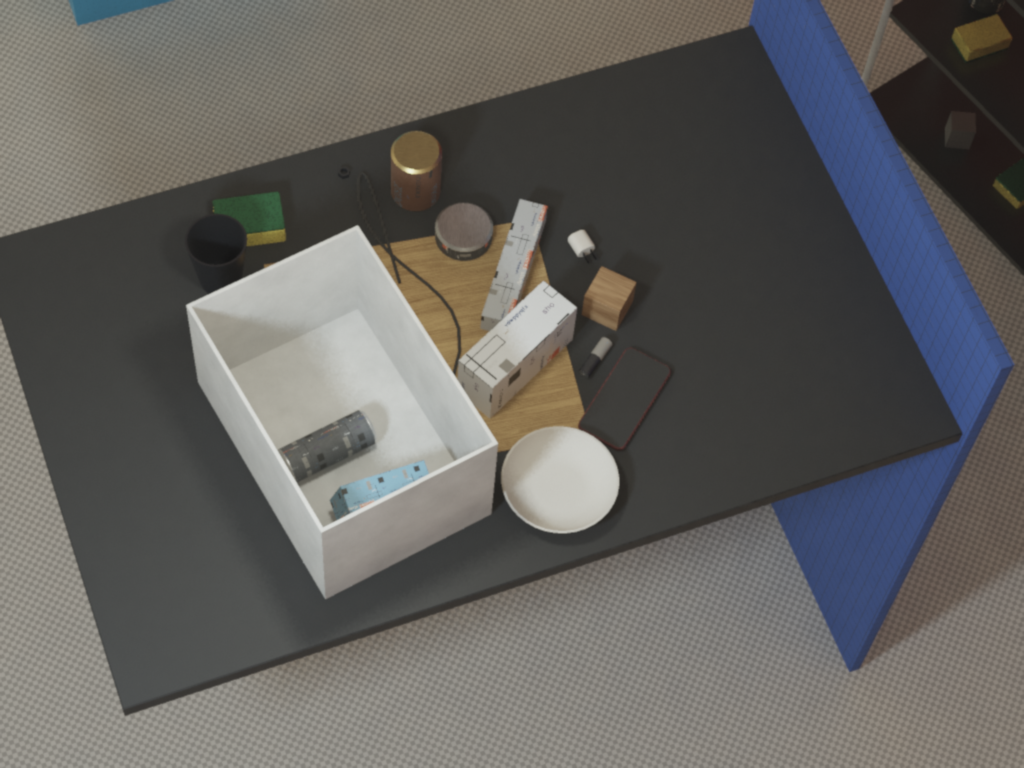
[request] Guess how far the sponge seen at 256,216 is from the lens. (Unit: metres) Round it. Use a full sentence.
[reply] The distance from the camera to the sponge seen at 256,216 is 3.3 m.
[request] Give the depth of the box seen at 516,349 relative to the camera. (Unit: metres) Round it. Use a full sentence.
[reply] From the viewpoint of this photo, the box seen at 516,349 is 3.2 m away.
[request] What's the distance from my viewpoint to the can seen at 463,231 in metres? Round it. Use a full sentence.
[reply] The can seen at 463,231 has a depth from the camera of 3.3 m.
[request] The bowl seen at 560,479 — depth in metres? Round it. Use a full sentence.
[reply] The estimated depth of the bowl seen at 560,479 from the camera is 3.2 m.
[request] Need depth of the surface at 403,138 from the camera. (Unit: metres) Round it. Use a full sentence.
[reply] The surface at 403,138 has a depth from the camera of 3.3 m.
